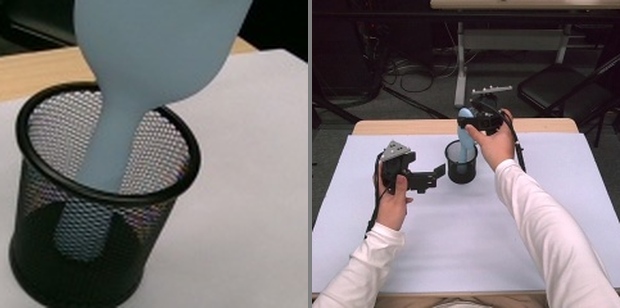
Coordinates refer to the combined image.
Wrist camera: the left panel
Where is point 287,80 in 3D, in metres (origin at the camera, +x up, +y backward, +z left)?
(0.084, -0.548, -0.151)

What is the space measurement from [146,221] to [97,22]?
91 millimetres

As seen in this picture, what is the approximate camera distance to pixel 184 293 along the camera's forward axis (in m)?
0.285

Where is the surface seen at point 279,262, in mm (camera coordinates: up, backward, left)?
(-75, -327, -86)

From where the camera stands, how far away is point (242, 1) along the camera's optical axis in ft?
0.623

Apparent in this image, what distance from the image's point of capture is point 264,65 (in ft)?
1.855

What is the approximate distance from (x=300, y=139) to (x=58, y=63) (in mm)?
257

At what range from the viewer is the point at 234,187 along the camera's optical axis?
37.6 cm

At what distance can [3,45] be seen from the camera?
1693 mm

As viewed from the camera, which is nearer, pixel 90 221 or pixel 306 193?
pixel 90 221

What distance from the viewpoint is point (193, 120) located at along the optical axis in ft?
1.421

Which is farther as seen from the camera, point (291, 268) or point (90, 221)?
point (291, 268)

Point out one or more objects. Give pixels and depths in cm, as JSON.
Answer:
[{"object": "cup", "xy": [103, 234], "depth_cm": 21.3}, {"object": "brush handle", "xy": [97, 170], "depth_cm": 23.4}]

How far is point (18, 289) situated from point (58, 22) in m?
0.835

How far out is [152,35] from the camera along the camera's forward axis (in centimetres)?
19.0

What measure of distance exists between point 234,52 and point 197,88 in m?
0.405

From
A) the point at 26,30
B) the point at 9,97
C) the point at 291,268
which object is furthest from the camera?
the point at 26,30

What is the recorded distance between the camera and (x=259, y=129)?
17.81 inches
